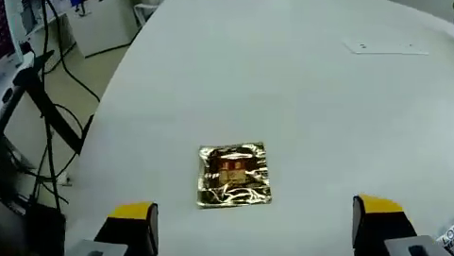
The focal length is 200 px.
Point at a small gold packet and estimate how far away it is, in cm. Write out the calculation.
Pixel: (233, 179)
Edge pixels: (199, 178), (267, 172)
Span in the image = sqrt((267 - 199)**2 + (178 - 172)**2) = 68 px
Actual span ~ 6.3 cm
Depth = focal length * actual span / span in the image = 200 * 6.3 / 68 = 18.5 cm
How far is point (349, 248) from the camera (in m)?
0.121
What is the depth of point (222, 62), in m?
0.306
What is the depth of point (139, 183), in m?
0.164
